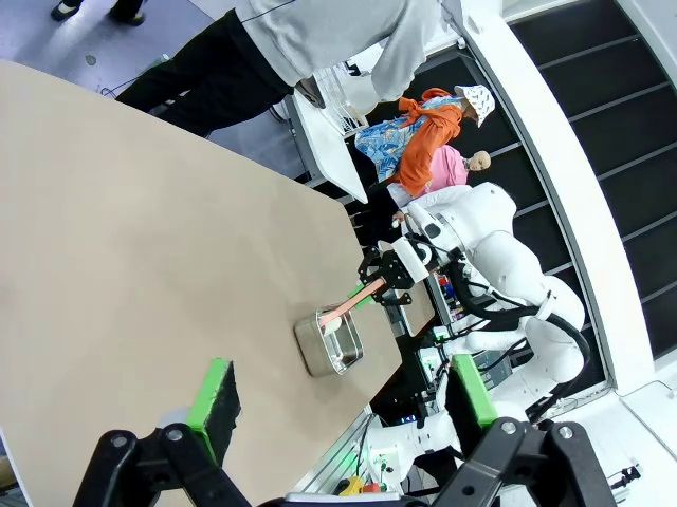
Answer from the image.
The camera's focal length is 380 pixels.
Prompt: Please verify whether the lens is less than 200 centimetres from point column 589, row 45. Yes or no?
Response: No

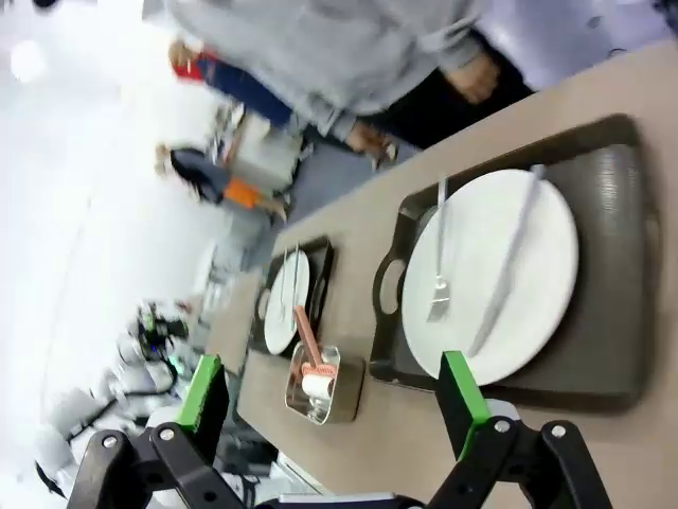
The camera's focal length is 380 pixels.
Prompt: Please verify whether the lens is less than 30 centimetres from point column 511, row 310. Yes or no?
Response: No

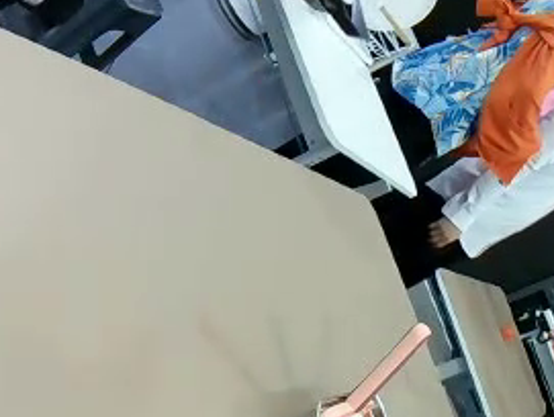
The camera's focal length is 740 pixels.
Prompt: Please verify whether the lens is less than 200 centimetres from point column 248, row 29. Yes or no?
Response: No

